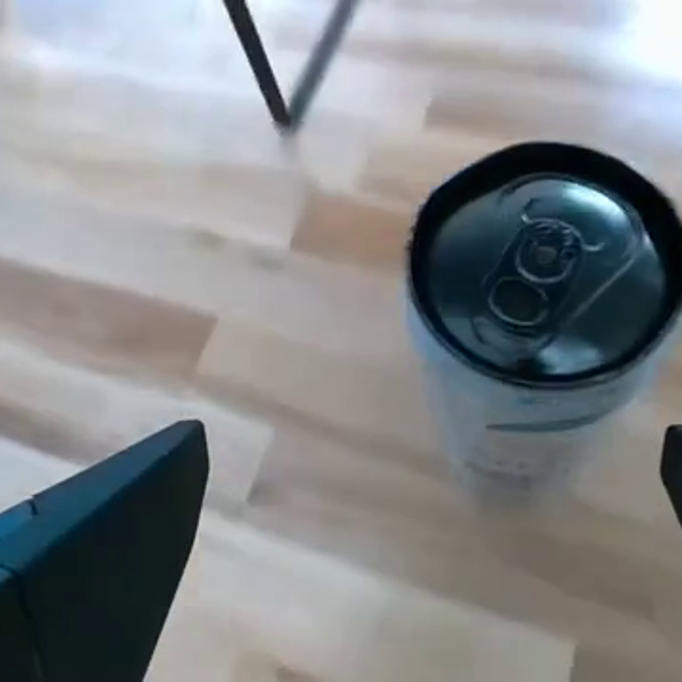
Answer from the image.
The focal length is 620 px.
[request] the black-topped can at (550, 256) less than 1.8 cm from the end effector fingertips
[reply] no
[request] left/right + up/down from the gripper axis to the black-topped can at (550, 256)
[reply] 2.0 cm to the right / 2.9 cm up
